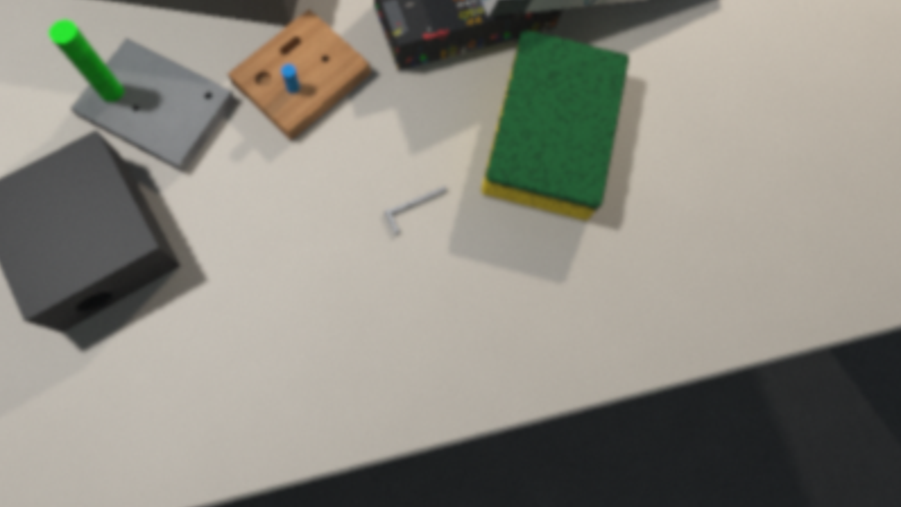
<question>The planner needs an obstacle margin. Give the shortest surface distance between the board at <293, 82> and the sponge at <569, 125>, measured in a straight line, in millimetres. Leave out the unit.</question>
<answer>81</answer>
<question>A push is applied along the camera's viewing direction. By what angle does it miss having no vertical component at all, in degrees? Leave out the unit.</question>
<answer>73</answer>
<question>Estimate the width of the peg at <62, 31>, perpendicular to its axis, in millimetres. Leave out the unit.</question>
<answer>14</answer>
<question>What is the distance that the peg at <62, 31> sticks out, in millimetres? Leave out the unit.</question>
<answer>59</answer>
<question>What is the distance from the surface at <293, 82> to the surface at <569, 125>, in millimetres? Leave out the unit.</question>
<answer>155</answer>
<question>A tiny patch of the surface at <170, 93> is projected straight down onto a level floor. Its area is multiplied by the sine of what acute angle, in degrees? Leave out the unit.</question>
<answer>90</answer>
